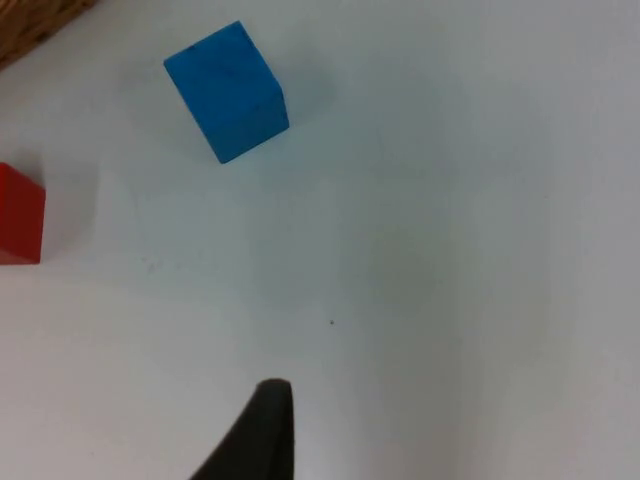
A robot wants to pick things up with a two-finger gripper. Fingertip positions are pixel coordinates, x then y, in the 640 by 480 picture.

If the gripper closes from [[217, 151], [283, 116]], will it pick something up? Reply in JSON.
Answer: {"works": false, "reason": "too_narrow"}

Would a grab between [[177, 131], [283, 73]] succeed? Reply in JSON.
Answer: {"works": true}

